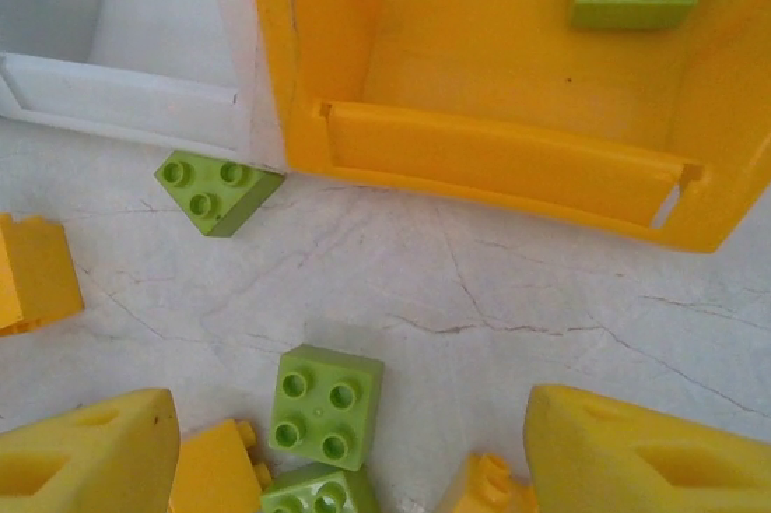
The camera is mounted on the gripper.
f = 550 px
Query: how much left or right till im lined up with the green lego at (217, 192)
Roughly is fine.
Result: About 0.05 meters to the left.
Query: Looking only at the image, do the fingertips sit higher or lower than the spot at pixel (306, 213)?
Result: In the image, the fingertips appear lower than the spot at pixel (306, 213).
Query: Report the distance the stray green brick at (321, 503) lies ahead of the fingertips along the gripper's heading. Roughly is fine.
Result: It's 0.05 meters.
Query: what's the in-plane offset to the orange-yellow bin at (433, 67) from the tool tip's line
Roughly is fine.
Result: Jog 0.03 meters to the right and 0.03 meters up.
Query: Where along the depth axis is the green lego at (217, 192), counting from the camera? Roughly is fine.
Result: 0.19 meters from the camera.
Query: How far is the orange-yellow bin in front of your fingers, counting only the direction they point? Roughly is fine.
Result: The orange-yellow bin is 0.12 meters ahead.
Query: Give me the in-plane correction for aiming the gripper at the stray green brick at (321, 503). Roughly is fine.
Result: About 0.01 meters to the left and 0.09 meters down.
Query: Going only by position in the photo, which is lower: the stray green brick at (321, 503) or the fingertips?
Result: The stray green brick at (321, 503) is lower in the photo.
